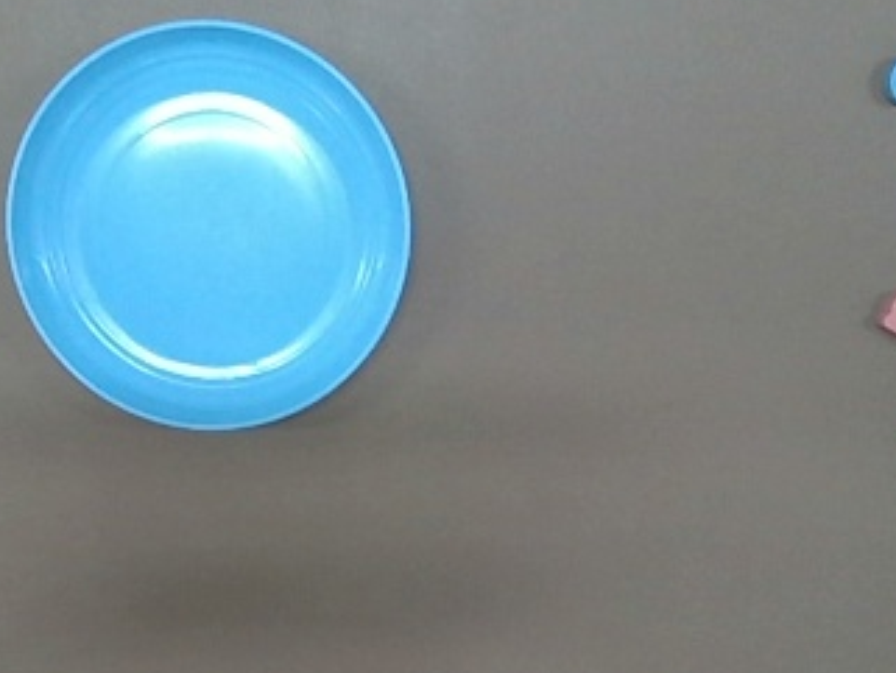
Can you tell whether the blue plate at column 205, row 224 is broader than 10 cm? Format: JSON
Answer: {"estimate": true}
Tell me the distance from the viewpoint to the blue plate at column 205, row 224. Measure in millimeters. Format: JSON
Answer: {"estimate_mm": 544}
